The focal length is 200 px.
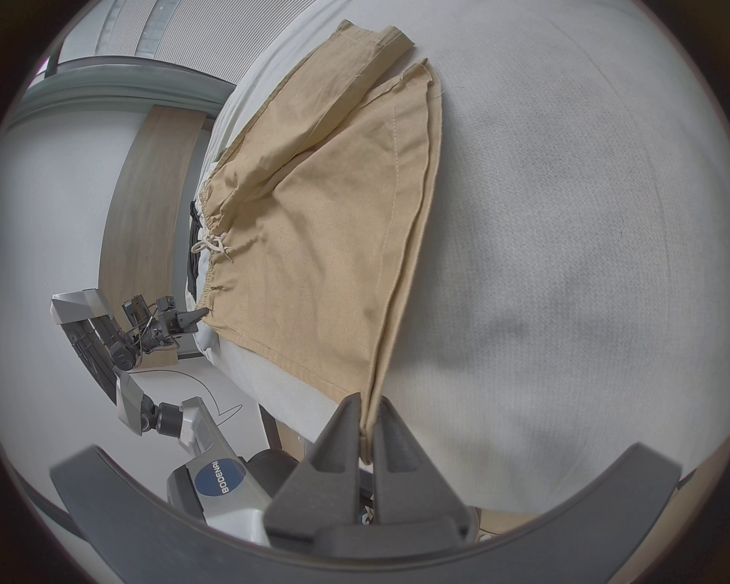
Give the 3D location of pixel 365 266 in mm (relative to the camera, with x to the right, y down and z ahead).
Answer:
(1, -18, 132)

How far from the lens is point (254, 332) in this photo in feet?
0.81

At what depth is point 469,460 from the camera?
0.316 feet

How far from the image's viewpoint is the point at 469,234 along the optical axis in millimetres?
96

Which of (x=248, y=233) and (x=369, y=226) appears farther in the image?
(x=248, y=233)

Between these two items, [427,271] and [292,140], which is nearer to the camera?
[427,271]

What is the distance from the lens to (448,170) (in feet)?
0.33

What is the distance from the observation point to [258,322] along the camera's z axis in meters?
0.24

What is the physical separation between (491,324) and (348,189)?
130 mm

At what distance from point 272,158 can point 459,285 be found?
22.7 centimetres

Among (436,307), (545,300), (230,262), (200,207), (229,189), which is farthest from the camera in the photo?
(200,207)

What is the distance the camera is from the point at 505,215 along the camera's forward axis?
83mm

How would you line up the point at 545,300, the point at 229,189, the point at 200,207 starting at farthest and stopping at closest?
the point at 200,207 > the point at 229,189 > the point at 545,300

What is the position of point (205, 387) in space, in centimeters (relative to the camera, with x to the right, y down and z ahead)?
(-88.6, 52.4, 84.0)

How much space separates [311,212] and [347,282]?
0.230 ft

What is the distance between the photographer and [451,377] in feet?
0.35

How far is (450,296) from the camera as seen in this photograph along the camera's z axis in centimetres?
10.5

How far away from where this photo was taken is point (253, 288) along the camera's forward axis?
25.5cm

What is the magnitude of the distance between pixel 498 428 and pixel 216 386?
4.287ft

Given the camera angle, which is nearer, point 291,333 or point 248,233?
point 291,333

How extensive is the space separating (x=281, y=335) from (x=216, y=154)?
727 mm

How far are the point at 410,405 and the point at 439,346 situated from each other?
4.9 centimetres

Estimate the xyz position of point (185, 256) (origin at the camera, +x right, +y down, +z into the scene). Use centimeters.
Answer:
(-90.5, -18.3, 77.4)
